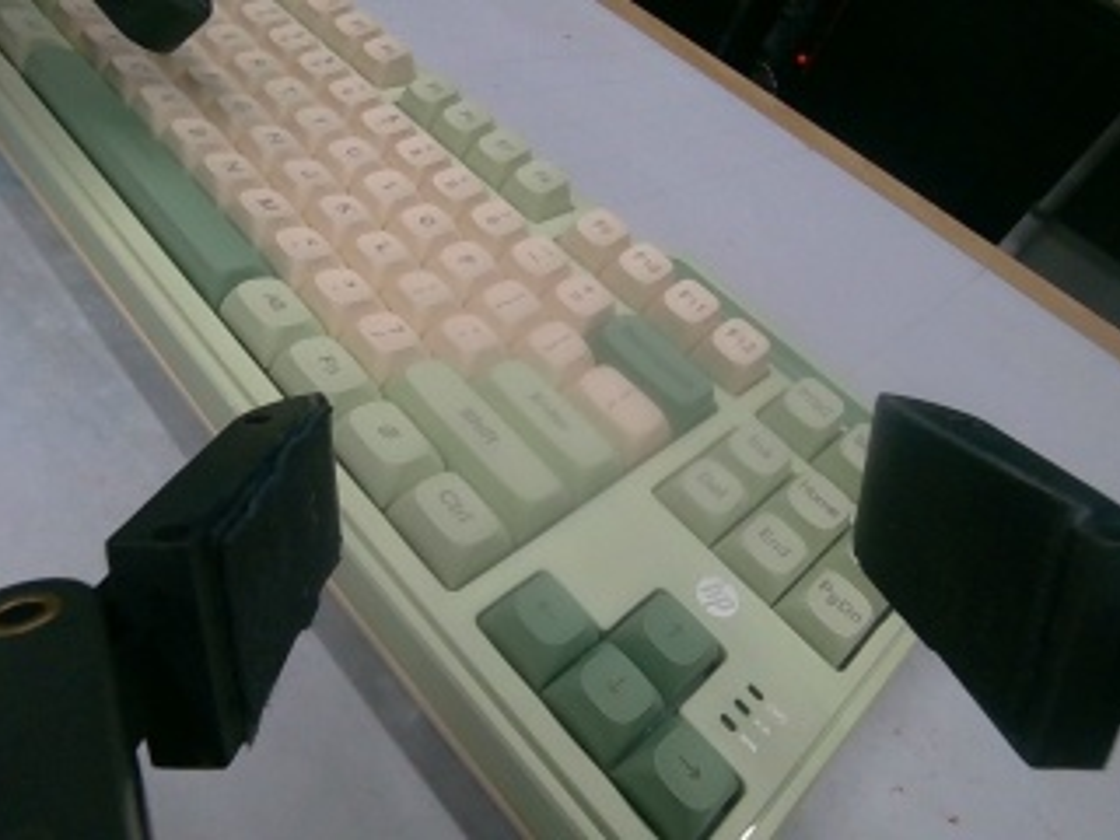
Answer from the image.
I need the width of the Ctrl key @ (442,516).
2.3 cm.
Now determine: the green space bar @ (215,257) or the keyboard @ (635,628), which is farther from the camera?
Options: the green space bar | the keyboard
the green space bar
